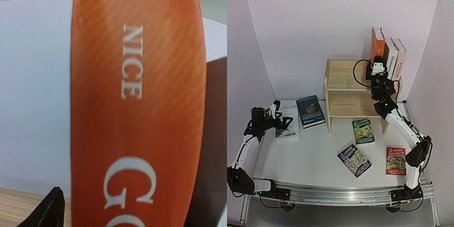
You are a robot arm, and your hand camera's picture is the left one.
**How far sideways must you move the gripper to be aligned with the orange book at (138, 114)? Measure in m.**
0.011 to the right

